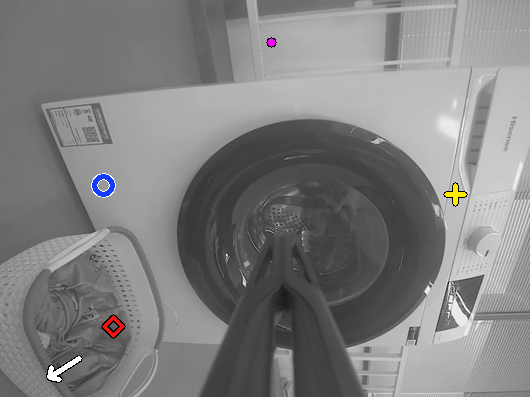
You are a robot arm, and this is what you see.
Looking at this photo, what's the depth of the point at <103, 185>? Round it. About 20 in
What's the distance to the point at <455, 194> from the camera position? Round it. About 16 in
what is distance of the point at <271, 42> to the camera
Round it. About 41 in
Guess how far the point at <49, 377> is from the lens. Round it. About 13 in
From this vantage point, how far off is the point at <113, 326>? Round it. About 20 in
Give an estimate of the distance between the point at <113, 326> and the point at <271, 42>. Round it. About 41 in
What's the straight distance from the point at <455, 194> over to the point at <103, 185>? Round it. About 24 in
